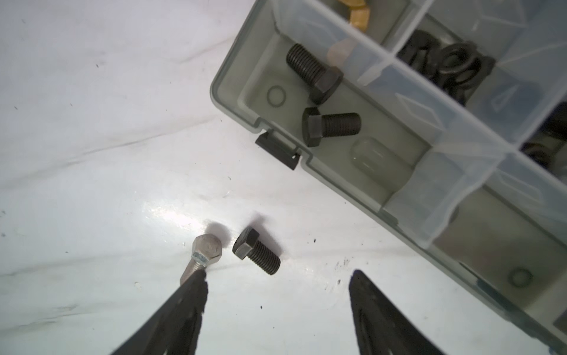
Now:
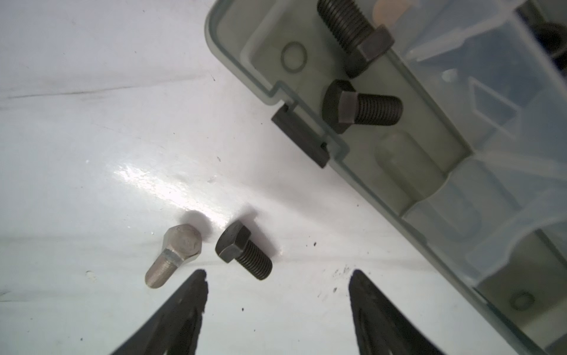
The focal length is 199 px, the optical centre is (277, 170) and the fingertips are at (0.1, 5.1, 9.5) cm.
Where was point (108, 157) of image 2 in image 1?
[149, 187]
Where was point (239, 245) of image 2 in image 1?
[250, 243]
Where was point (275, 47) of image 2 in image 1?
[262, 91]
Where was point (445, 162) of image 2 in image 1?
[411, 157]
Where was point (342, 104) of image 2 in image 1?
[310, 124]
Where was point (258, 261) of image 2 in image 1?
[267, 258]
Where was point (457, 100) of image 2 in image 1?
[400, 109]
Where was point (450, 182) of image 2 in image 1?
[418, 172]
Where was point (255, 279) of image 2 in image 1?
[267, 275]
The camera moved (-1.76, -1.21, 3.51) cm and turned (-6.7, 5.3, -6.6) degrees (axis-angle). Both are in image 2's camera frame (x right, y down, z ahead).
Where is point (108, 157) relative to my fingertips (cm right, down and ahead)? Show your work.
Same point in image 1: (149, 187)
Lens distortion: small, but non-square pixels can throw off triangulation
Estimated depth ≈ 13.7 cm
Right of the camera = (x − centre x) × depth ÷ focal length = (108 − 277) × 13.7 ÷ 199 = -11.6 cm
Down from the camera = (y − centre y) × depth ÷ focal length = (157 − 170) × 13.7 ÷ 199 = -0.9 cm
Offset = (right, down, depth) − fingertips = (-11.6, -0.9, 13.7) − (0.1, 5.1, 9.5) = (-11.7, -6.0, 4.2) cm
Between the fingers? no
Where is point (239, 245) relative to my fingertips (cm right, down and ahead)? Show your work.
Same point in image 1: (250, 243)
Lens distortion: small
Corrected for the turn = (250, 243) rotated by (6.7, -5.3, 6.6) degrees = (225, 214)
Disparity in y = 214 − 245 = -31 px
Pixels from centre = 214 − 170 = 44 px
Depth = (focal length × move down − pixels from centre × move ahead) ÷ disparity = (199 × (-1.21) − 44 × 3.51) ÷ (-31) = (-240.79 − 154.44) ÷ (-31) = -395.23 ÷ (-31) = 12.7 cm
Right of the camera ≈ -2.4 cm
Down from the camera ≈ 4.5 cm
Offset = (right, down, depth) − fingertips = (-2.4, 4.5, 12.7) − (0.1, 5.1, 9.5) = (-2.5, -0.6, 3.2) cm
Between the fingers? no
